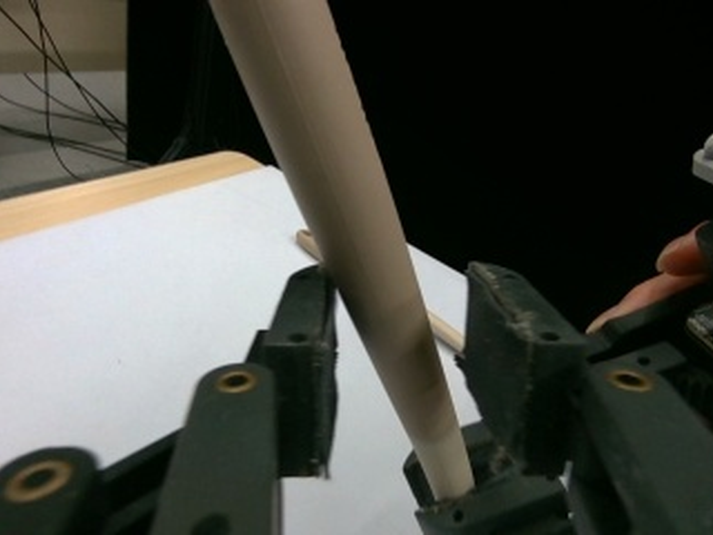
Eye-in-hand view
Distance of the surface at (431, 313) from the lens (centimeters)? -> It's about 41.5 cm away.
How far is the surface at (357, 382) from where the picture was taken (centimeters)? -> Depth: 35.1 cm.
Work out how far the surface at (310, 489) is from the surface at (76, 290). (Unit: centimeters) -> Somewhere around 22.3 cm.
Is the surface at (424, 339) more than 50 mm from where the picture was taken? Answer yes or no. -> yes
